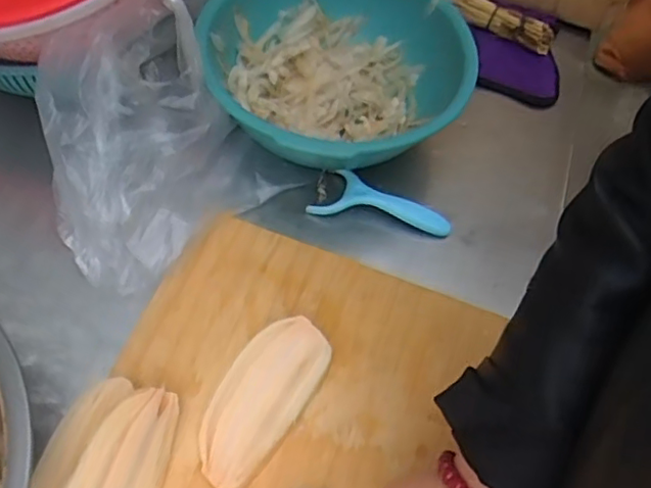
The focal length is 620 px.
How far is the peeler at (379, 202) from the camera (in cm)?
64.7
